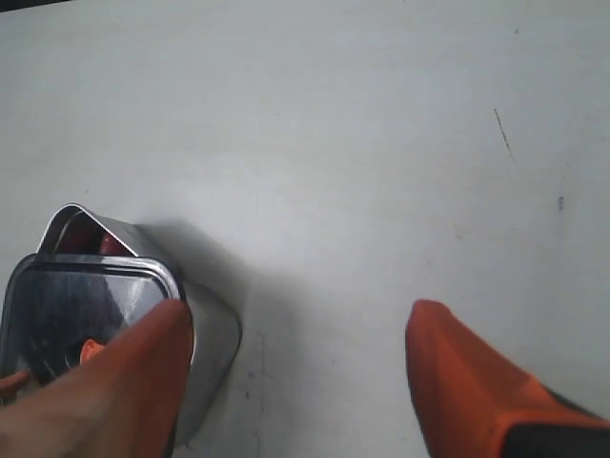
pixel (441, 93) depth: 32.0 cm.
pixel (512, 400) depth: 7.5 cm.
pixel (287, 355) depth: 35.4 cm.
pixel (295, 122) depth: 38.4 cm.
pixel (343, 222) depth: 34.6 cm.
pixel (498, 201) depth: 29.0 cm.
